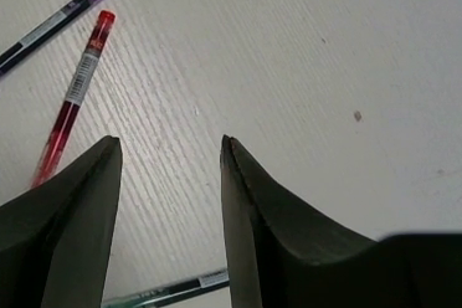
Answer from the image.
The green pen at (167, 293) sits 156 mm from the gripper's fingertips.
